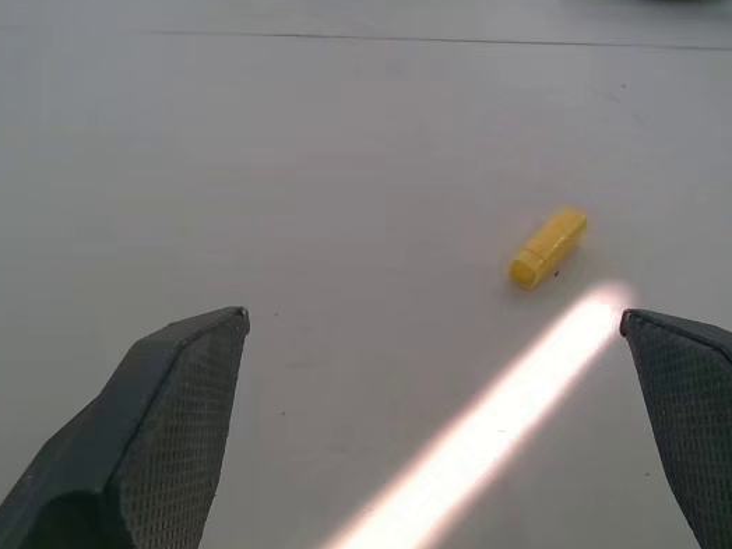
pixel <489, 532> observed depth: 122 millimeters
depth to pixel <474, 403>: 146 millimeters
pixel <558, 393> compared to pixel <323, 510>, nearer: Pixel <323, 510>
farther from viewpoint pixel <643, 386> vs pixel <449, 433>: Pixel <449, 433>
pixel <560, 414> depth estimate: 143 millimeters
